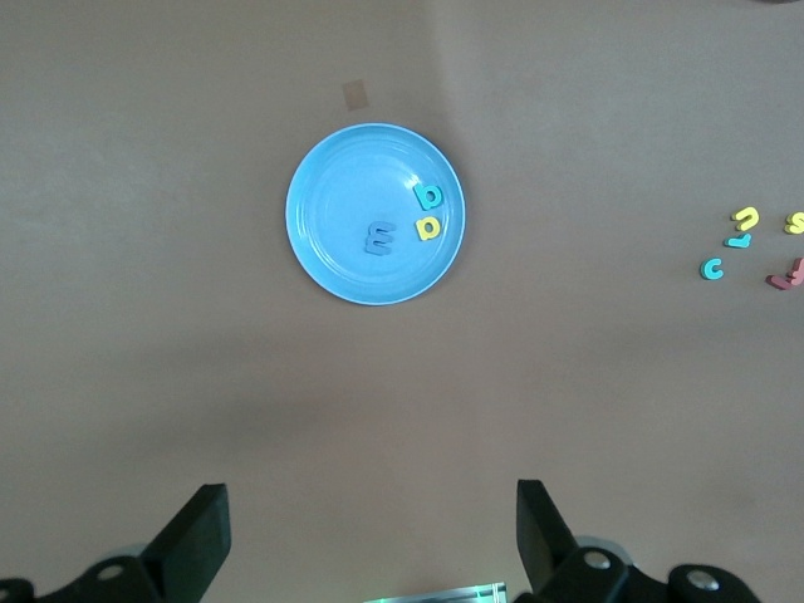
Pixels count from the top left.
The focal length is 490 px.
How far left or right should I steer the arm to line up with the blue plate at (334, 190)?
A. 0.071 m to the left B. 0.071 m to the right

A.

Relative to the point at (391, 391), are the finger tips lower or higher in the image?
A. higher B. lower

B.

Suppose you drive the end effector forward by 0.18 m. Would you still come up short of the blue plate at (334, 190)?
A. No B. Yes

B.

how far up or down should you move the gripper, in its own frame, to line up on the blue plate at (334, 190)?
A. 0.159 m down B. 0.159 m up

B.

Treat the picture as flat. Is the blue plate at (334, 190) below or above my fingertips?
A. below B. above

B.

